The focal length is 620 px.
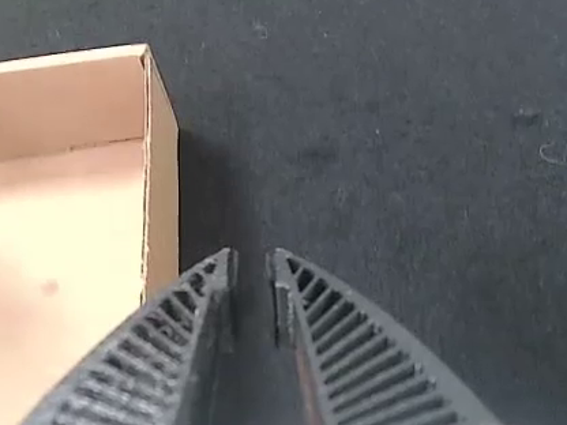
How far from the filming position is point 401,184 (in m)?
0.246

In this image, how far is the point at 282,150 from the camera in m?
0.261

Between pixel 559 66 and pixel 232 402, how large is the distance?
0.196m

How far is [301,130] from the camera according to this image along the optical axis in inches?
10.44

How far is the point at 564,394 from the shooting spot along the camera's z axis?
0.199 meters

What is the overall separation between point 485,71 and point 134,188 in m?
0.160

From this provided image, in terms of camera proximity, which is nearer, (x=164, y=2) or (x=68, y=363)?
(x=68, y=363)

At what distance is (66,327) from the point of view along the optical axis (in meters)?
0.229

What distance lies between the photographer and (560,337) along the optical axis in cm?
20.9

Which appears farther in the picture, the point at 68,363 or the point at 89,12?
the point at 89,12

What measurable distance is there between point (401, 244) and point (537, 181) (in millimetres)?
60

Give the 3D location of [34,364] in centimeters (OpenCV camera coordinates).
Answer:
(-8.8, 5.4, 22.4)

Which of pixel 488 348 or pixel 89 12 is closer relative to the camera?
pixel 488 348

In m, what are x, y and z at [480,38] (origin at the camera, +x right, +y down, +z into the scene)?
(0.090, -0.080, 0.279)

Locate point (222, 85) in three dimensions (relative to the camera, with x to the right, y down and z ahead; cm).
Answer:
(-2.8, -5.9, 28.3)

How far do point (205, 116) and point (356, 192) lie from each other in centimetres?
7.9

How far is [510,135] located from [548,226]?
0.044m

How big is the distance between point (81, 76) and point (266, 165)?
8.0 cm

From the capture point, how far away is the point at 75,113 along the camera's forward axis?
24.6 centimetres

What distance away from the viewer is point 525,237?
22.8cm

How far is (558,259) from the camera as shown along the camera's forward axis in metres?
0.222
